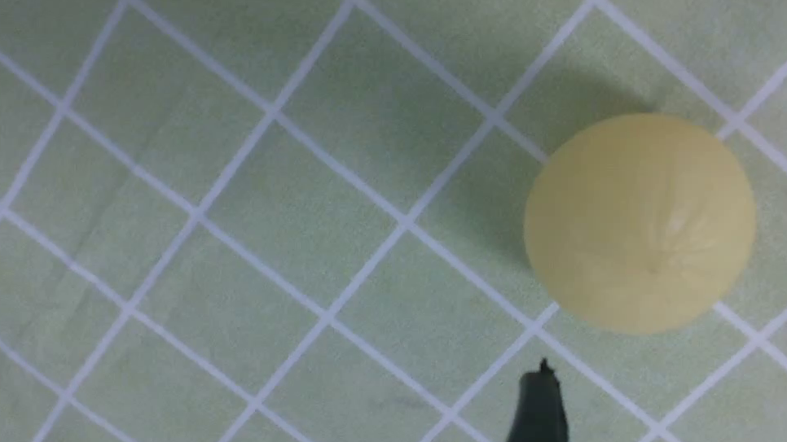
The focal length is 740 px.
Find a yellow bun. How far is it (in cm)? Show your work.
Position in the image: (641, 202)
Opposite edges: (559, 304), (720, 142)
Size in pixels = sqrt((720 - 559)^2 + (304 - 142)^2) = 228 px
Physical size: about 5.5 cm
Depth = focal length * physical size / size in pixels = 740 * 5.5 / 228 = 17.9 cm
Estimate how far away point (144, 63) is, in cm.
21.0
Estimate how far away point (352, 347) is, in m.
0.227
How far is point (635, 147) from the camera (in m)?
0.169
